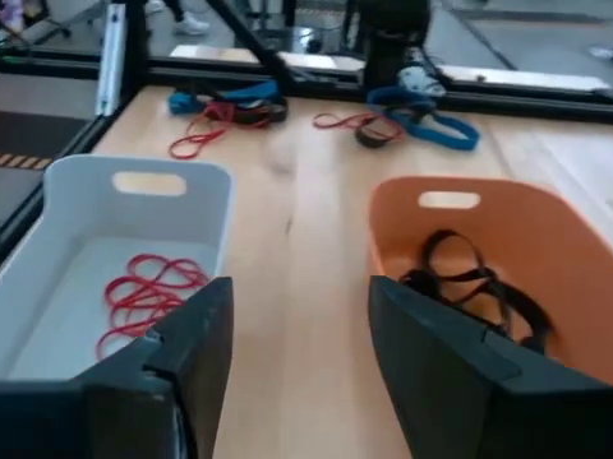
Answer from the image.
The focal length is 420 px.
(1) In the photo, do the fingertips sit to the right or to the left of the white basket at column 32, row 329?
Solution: Right.
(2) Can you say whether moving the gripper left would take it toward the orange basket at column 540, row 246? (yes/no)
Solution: No.
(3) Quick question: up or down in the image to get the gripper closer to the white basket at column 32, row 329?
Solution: Down.
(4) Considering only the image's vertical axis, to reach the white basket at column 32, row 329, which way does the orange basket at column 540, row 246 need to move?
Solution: Down.
